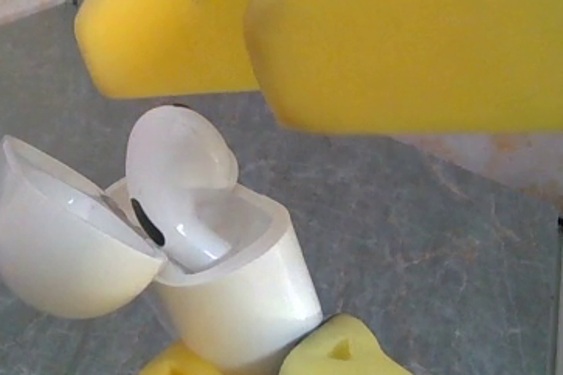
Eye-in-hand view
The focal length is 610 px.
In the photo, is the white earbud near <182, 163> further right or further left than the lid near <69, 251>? Right.
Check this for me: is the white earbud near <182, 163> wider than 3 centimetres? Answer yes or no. No.
